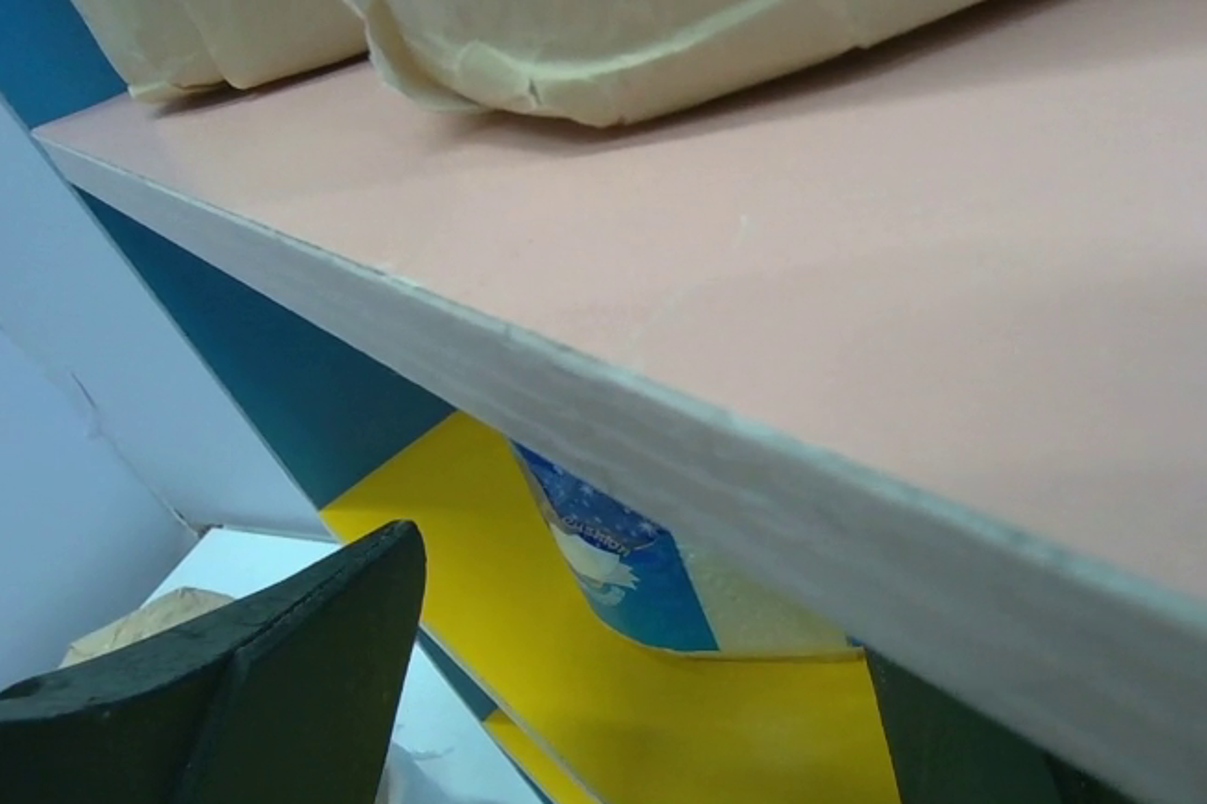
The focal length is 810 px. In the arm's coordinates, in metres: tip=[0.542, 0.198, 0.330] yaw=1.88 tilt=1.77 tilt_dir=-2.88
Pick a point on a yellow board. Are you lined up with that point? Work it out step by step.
Yellow board: at (727, 753)
Going straight down, the gripper lands at: (695, 683)
Error right in the image ≈ 0.006 m
Error up in the image ≈ -0.018 m
Image right, in the arm's axes = (cos(yaw), sin(yaw)) = (cos(1.88), sin(1.88)) = (-0.304, 0.953)
Image up, in the arm's axes = (-sin(yaw), cos(yaw)) = (-0.953, -0.304)
Move = error right × image right + error up × image up = 0.006 × (-0.304, 0.953) + (-0.018) × (-0.953, -0.304) = (0.015, 0.011) m
Target = tip + move = (0.542, 0.198) + (0.015, 0.011) = (0.557, 0.209) m
Distance to move = √(0.015² + 0.011²) = 0.019 m
Lined up (within 0.02 m)? 0.019 < 0.02, so yes
